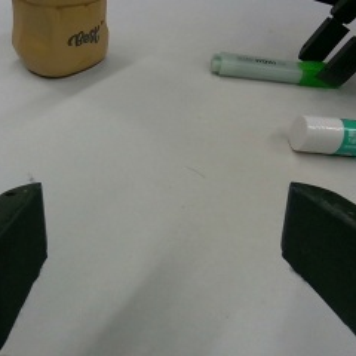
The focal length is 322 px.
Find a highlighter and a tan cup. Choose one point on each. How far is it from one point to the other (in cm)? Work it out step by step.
Highlighter: pixel (262, 69), depth ≈ 29.0 cm
Tan cup: pixel (58, 37), depth ≈ 25.1 cm
Gap across the image ≈ 17.5 cm
Depth gap = 29.0 − 25.1 = 3.9 cm
Total distance = √(gap across the image² + depth gap²) = √(17.5² + 3.9²) = 17.9 cm
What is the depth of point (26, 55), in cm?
26.6
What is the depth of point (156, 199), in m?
0.194
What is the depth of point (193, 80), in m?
0.293
